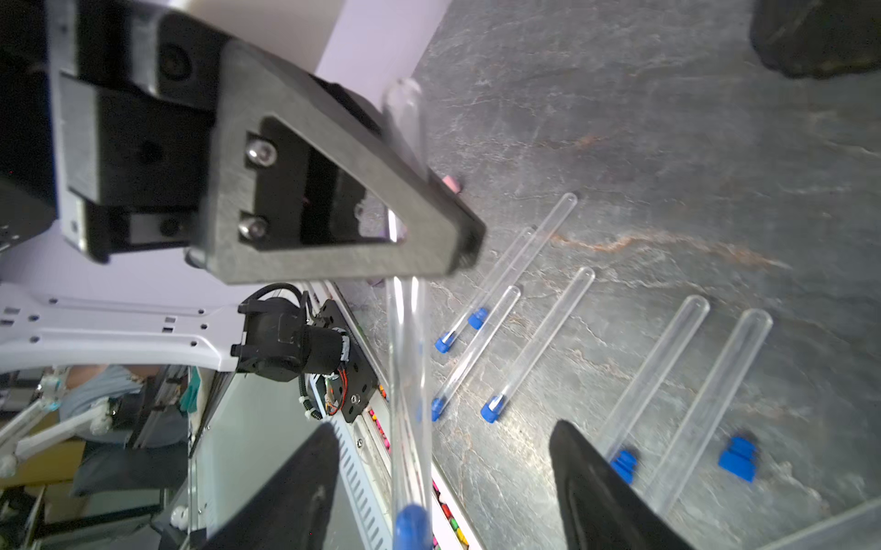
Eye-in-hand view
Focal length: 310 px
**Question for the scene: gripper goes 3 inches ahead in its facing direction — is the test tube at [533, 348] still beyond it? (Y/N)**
Y

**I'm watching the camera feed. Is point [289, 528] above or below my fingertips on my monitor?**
below

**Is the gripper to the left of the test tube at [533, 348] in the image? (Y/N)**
Y

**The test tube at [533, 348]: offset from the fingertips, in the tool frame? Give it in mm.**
82 millimetres to the right, 101 millimetres down, 161 millimetres forward

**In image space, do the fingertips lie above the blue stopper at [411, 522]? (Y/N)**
Y

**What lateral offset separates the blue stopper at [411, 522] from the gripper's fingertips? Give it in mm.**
11 millimetres to the left

